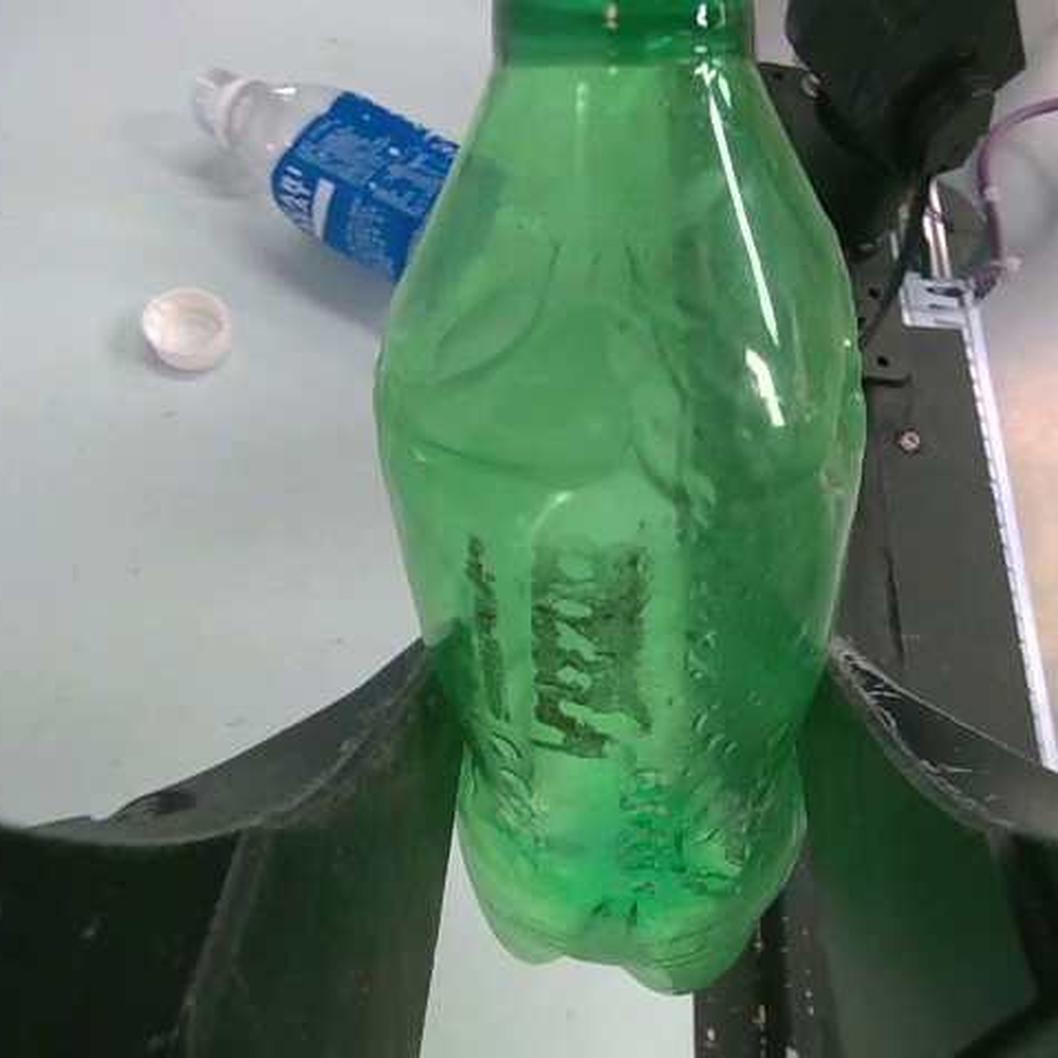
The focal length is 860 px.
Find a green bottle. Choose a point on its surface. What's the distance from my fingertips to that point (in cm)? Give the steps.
Where the fingertips would meet: at (633, 638), depth: about 14.9 cm
Green bottle: at (620, 373), depth: about 8.8 cm
Forward = object depth - fingertip depth = 8.8 - 14.9 = -6.1 cm
Right of the fingertips: about -0.1 cm
Down from the fingertips: about -3.4 cm
Distance = sqrt(forward^2 + right^2 + down^2) = sqrt((-6.1)^2 + (-0.1)^2 + (-3.4)^2) = 7.0 cm
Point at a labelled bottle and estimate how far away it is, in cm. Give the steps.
Location: (355, 175)
Edges: (282, 213), (343, 90)
Size in pixels = sqrt((343 - 282)^2 + (213 - 90)^2) = 137 px
Actual size: about 5.8 cm
Distance from the camera = focal length * actual size / size in pixels = 860 * 5.8 / 137 = 36.4 cm
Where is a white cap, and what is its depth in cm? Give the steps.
Location: (188, 331)
Edges: (169, 291), (209, 370)
Size in pixels = sqrt((209 - 169)^2 + (370 - 291)^2) = 89 px
Actual size: about 3.6 cm
Distance from the camera = focal length * actual size / size in pixels = 860 * 3.6 / 89 = 34.8 cm
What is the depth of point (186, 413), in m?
0.340
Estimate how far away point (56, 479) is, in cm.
32.0
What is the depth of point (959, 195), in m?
0.474
